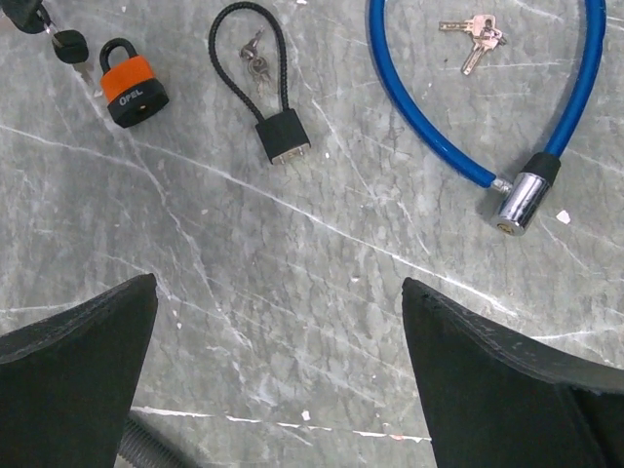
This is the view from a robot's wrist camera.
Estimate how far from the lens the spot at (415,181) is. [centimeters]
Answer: 32.8
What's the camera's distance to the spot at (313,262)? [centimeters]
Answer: 32.9
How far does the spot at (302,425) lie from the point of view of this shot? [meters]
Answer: 0.322
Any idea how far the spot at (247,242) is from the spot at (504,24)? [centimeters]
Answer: 26.2
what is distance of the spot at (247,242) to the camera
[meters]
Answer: 0.334
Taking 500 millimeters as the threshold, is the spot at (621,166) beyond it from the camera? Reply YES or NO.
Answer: NO
